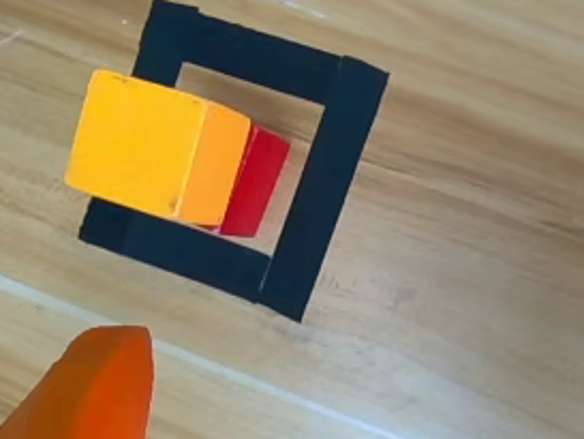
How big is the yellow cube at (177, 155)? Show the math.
Actual span ≈ 5.3 cm
Endpoints: (77, 126), (237, 173)
Span in pixels = √((237 - 77)² + (173 - 126)²) = 167 px
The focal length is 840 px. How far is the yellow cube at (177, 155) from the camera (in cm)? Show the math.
Depth = focal length × actual span / span in pixels = 840 × 5.3 / 167 = 26.7 cm
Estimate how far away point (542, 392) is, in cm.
31.5
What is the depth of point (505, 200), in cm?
31.5
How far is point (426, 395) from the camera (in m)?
0.323
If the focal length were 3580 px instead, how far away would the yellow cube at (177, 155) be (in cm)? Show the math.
Depth = focal length × actual span / span in pixels = 3580 × 5.3 / 167 = 113.6 cm
